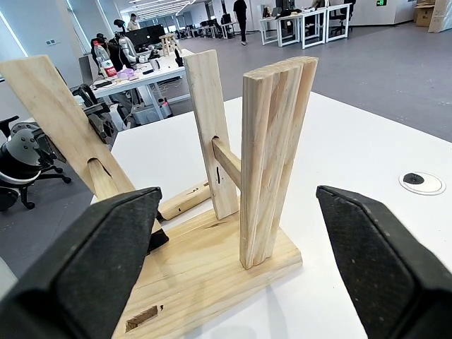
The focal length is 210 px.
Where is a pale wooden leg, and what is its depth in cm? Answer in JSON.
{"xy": [201, 66], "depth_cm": 20.0}
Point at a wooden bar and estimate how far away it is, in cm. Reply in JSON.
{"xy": [224, 157], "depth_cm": 22.2}
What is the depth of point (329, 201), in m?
0.090
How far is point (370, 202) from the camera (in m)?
0.072
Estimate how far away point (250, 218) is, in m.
0.189
